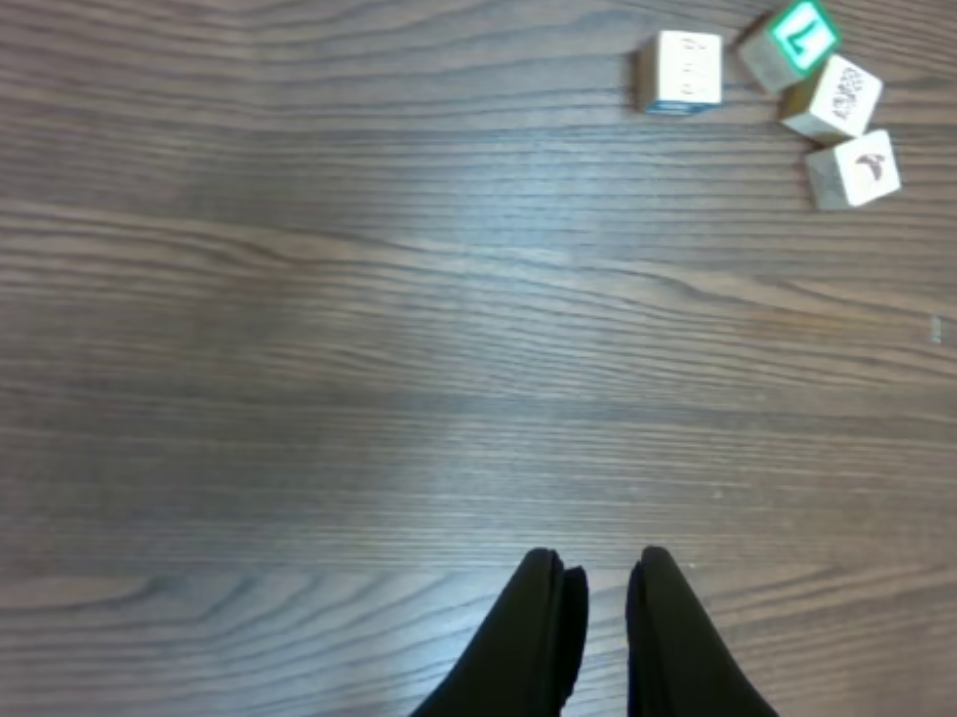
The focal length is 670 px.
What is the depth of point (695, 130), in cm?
33.5
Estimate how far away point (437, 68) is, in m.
0.301
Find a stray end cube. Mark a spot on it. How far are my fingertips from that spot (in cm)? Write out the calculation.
Where the fingertips would meet: pixel (574, 585), depth ≈ 9.5 cm
Stray end cube: pixel (683, 54), depth ≈ 29.7 cm
Ahead = object depth - fingertip depth = 29.7 - 9.5 = 20.2 cm
Right of the fingertips ≈ 4.7 cm
Down from the fingertips ≈ -16.6 cm
Distance = √(ahead² + right² + down²) = √(20.2² + 4.7² + (-16.6)²) = 26.6 cm
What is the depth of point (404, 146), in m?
0.302
